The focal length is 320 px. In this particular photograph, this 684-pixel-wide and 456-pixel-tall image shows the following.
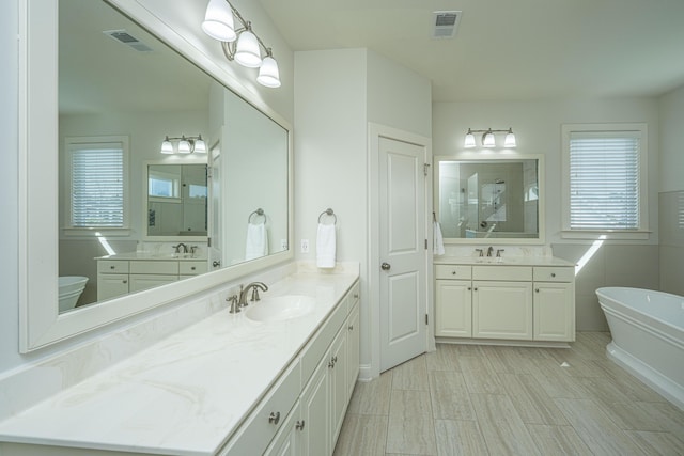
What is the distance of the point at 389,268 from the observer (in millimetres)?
2799

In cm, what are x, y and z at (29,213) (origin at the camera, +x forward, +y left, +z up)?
(79, 77, 4)

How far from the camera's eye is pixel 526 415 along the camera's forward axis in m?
2.21

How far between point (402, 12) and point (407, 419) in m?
2.80

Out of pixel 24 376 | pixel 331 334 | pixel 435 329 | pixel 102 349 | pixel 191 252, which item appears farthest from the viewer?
pixel 435 329

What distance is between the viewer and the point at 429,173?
3209mm

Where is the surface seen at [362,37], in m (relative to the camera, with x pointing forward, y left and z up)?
(2.54, -0.17, 1.51)

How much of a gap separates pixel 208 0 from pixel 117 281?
1.35 metres

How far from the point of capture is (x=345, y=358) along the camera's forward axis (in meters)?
2.05

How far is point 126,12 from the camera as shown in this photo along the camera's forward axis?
104cm

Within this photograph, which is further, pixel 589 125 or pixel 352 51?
pixel 589 125

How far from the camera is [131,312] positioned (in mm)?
1070

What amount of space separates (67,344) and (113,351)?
146mm

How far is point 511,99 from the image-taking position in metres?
3.83

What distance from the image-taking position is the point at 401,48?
8.84 ft

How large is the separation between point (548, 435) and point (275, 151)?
8.65ft

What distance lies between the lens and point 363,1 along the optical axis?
212 centimetres

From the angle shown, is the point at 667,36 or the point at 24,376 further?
the point at 667,36

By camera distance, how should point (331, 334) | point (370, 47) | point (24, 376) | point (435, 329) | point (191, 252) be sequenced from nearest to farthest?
point (24, 376)
point (191, 252)
point (331, 334)
point (370, 47)
point (435, 329)

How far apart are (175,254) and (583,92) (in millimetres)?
4397

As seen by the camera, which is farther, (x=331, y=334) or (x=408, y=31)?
(x=408, y=31)

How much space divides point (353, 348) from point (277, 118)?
1.79 m

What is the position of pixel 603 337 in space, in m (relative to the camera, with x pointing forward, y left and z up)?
(3.59, -2.94, -1.24)
